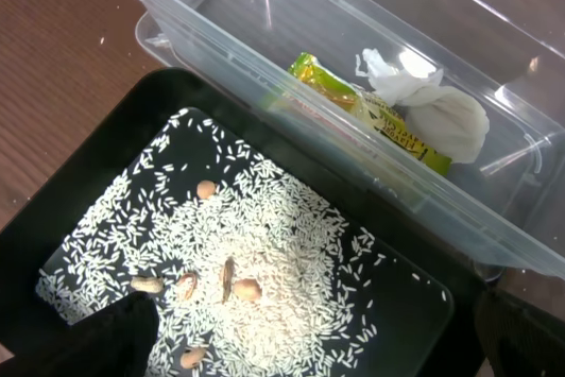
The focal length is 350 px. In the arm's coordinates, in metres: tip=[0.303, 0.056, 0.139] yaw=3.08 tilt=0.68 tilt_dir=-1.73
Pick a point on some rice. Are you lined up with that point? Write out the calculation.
Rice: at (279, 271)
Spot straight below the gripper: (295, 281)
Error right in the picture ≈ -0.010 m
Error up in the picture ≈ 0.006 m
Picture right, in the arm's axes = (cos(yaw), sin(yaw)) = (cos(3.08), sin(3.08)) = (-0.998, 0.062)
Picture up, in the arm's axes = (-sin(yaw), cos(yaw)) = (-0.062, -0.998)
Move = error right × picture right + error up × picture up = -0.010 × (-0.998, 0.062) + 0.006 × (-0.062, -0.998) = (0.010, -0.007) m
New position = tip + move = (0.303, 0.056) + (0.010, -0.007) = (0.313, 0.049) m
Distance to move = √(0.010² + (-0.007)²) = 0.012 m
Lined up (within 0.02 m)? 0.012 < 0.02, so yes
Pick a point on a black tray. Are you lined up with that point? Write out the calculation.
Black tray: at (120, 134)
Spot straight below the gripper: (295, 281)
Error right in the picture ≈ -0.121 m
Error up in the picture ≈ 0.097 m
Picture right, in the arm's axes = (cos(yaw), sin(yaw)) = (cos(3.08), sin(3.08)) = (-0.998, 0.062)
Picture up, in the arm's axes = (-sin(yaw), cos(yaw)) = (-0.062, -0.998)
Move = error right × picture right + error up × picture up = -0.121 × (-0.998, 0.062) + 0.097 × (-0.062, -0.998) = (0.115, -0.104) m
New position = tip + move = (0.303, 0.056) + (0.115, -0.104) = (0.418, -0.048) m
Distance to move = √(0.115² + (-0.104)²) = 0.155 m
Lined up (within 0.02 m)? 0.155 ≥ 0.02, so no
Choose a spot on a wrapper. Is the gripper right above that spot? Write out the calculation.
Wrapper: at (332, 84)
Spot straight below the gripper: (295, 281)
Error right in the picture ≈ 0.024 m
Error up in the picture ≈ 0.138 m
Picture right, in the arm's axes = (cos(yaw), sin(yaw)) = (cos(3.08), sin(3.08)) = (-0.998, 0.062)
Picture up, in the arm's axes = (-sin(yaw), cos(yaw)) = (-0.062, -0.998)
Move = error right × picture right + error up × picture up = 0.024 × (-0.998, 0.062) + 0.138 × (-0.062, -0.998) = (-0.033, -0.136) m
New position = tip + move = (0.303, 0.056) + (-0.033, -0.136) = (0.270, -0.080) m
Distance to move = √((-0.033)² + (-0.136)²) = 0.140 m
Lined up (within 0.02 m)? 0.140 ≥ 0.02, so no
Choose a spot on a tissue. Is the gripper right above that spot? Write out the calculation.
Tissue: at (439, 106)
Spot straight below the gripper: (295, 281)
Error right in the picture ≈ 0.093 m
Error up in the picture ≈ 0.115 m
Picture right, in the arm's axes = (cos(yaw), sin(yaw)) = (cos(3.08), sin(3.08)) = (-0.998, 0.062)
Picture up, in the arm's axes = (-sin(yaw), cos(yaw)) = (-0.062, -0.998)
Move = error right × picture right + error up × picture up = 0.093 × (-0.998, 0.062) + 0.115 × (-0.062, -0.998) = (-0.100, -0.109) m
New position = tip + move = (0.303, 0.056) + (-0.100, -0.109) = (0.203, -0.053) m
Distance to move = √((-0.100)² + (-0.109)²) = 0.148 m
Lined up (within 0.02 m)? 0.148 ≥ 0.02, so no
